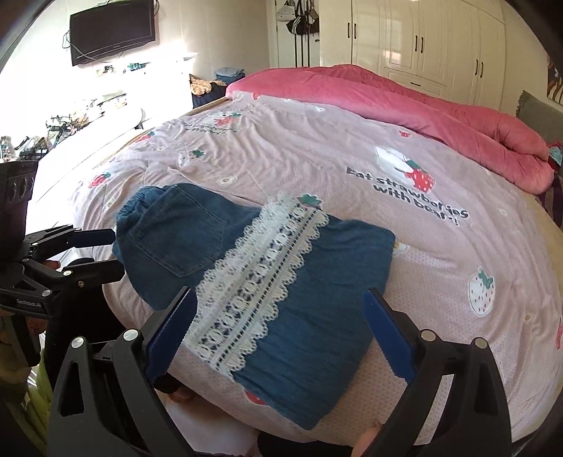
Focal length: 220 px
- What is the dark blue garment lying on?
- The bed
- Is the distance from the camera to the point at (339, 73) greater than the distance to the point at (235, 194)? (yes/no)
- Yes.
- What's the distance to the rolled pink duvet at pixel (422, 105) from the camera position? A rough figure will do. Say it as you would aloud.
- Fifty-two centimetres.
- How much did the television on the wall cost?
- Can't tell from the photo
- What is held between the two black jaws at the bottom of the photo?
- Nothing
- Say which is more distant from the camera: the point at (392, 163) or the point at (436, 91).
- The point at (436, 91).
- closest to cam between the point at (214, 57) and the pink strawberry-print bedspread at pixel (316, 158)?
- The pink strawberry-print bedspread at pixel (316, 158).
